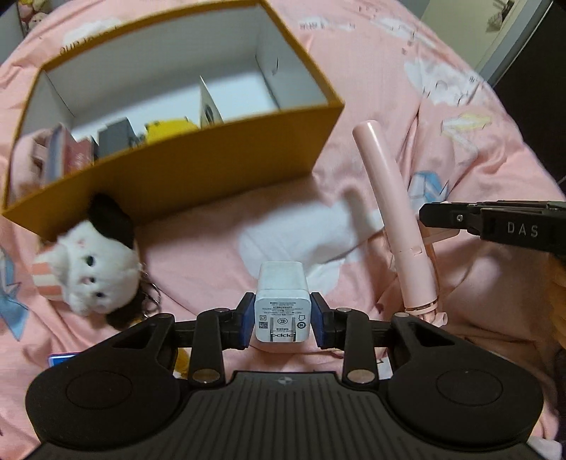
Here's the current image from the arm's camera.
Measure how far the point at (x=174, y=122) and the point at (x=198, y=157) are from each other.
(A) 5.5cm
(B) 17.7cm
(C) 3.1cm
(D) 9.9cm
(A) 5.5cm
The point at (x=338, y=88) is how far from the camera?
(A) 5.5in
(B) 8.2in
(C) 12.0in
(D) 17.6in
(C) 12.0in
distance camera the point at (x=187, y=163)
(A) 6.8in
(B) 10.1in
(A) 6.8in
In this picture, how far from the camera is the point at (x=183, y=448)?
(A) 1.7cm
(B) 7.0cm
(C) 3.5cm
(C) 3.5cm
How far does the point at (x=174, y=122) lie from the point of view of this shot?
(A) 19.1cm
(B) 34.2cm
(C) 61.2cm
(A) 19.1cm
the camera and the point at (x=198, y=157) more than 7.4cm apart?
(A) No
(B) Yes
(B) Yes
